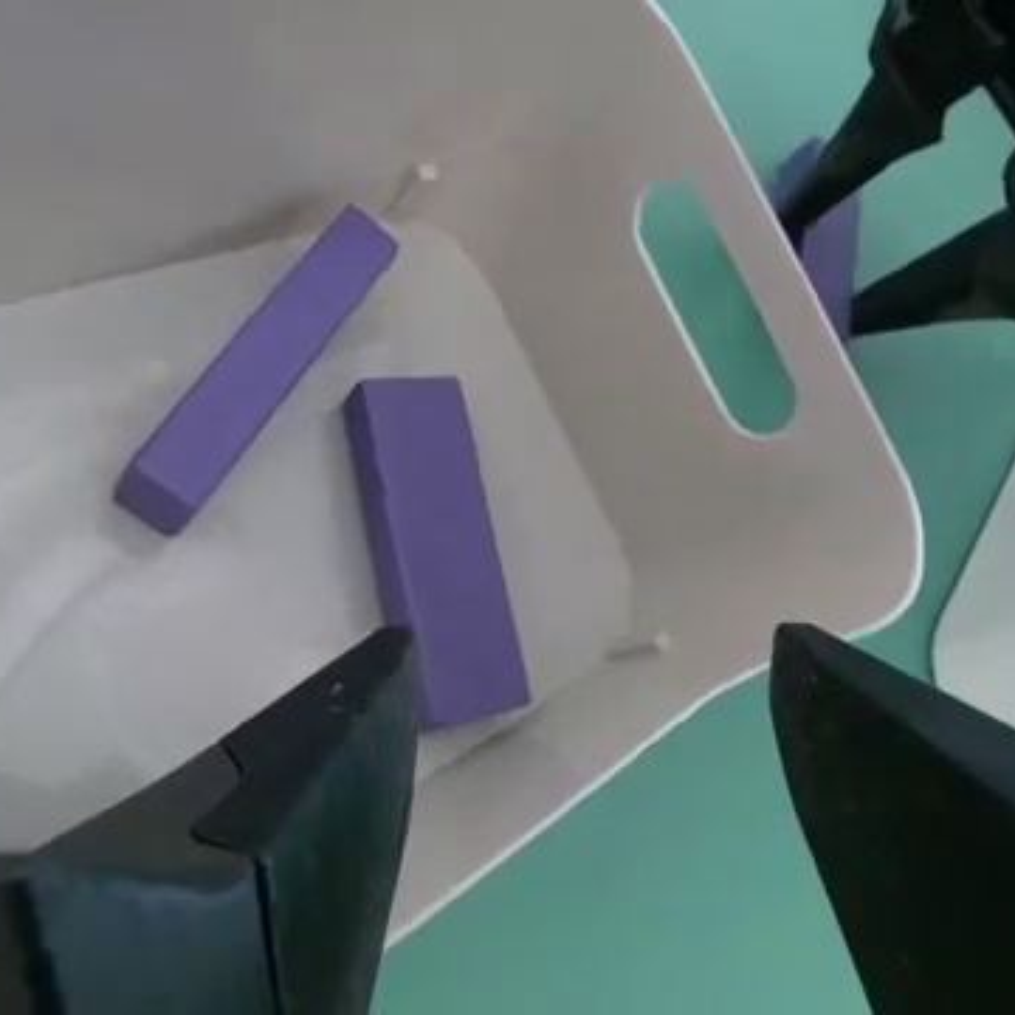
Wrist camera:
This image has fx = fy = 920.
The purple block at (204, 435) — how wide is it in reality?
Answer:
About 1.3 cm, judging by the image.
